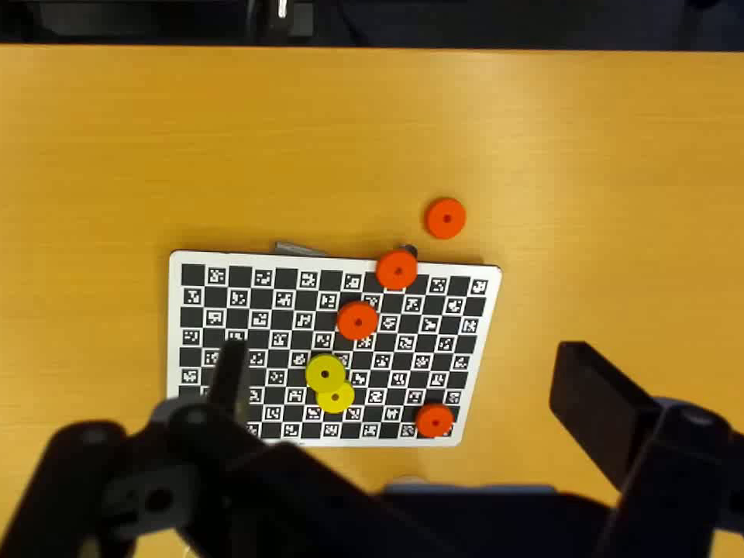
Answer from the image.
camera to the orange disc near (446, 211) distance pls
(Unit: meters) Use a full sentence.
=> The orange disc near (446, 211) appears at a camera distance of 0.508 m.
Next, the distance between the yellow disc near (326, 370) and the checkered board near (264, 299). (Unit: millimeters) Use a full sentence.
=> The distance of the yellow disc near (326, 370) from the checkered board near (264, 299) is about 92 mm.
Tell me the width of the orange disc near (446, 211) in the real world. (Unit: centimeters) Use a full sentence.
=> The physical width of the orange disc near (446, 211) comes out to 3.7 cm.
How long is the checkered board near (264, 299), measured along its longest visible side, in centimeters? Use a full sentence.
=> End to end, the checkered board near (264, 299) spans about 29.7 cm.
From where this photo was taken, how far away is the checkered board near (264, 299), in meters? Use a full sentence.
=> From where the picture was taken, the checkered board near (264, 299) is about 0.502 m away.
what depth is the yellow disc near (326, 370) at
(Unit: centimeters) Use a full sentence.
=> The range from the camera to the yellow disc near (326, 370) is 53.0 cm.
